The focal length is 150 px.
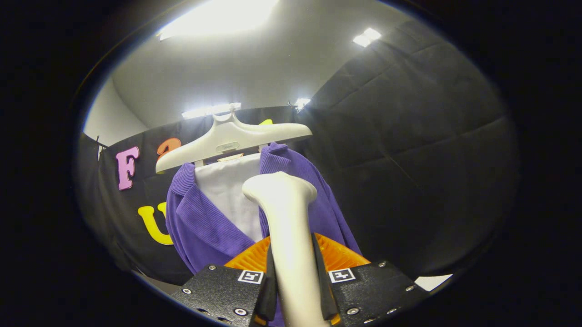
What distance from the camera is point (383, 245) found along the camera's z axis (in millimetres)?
568

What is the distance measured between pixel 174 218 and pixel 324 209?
0.297m

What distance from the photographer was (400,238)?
19.11 inches

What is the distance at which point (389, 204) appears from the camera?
55.6 cm

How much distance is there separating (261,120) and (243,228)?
998mm

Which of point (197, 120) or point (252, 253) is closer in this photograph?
point (252, 253)

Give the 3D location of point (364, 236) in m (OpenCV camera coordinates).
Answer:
(0.390, 0.431, 0.693)

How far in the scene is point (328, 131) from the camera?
878 mm

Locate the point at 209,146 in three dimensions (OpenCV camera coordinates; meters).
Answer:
(-0.180, -0.056, 0.276)

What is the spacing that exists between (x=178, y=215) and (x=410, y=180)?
710 mm

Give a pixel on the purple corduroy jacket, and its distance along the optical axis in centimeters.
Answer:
[200, 227], 19.1 centimeters

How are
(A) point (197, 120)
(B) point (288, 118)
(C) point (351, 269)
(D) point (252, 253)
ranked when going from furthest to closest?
(B) point (288, 118)
(A) point (197, 120)
(D) point (252, 253)
(C) point (351, 269)

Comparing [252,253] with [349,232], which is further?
[349,232]

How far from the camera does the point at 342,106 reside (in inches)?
28.97

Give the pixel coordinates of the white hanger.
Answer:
(232, 141)

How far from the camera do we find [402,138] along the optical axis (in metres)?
0.469

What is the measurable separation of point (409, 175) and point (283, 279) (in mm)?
603

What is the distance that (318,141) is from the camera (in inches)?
39.21

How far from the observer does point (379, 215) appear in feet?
1.982

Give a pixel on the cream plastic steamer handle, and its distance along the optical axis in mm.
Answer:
(286, 227), 119 mm
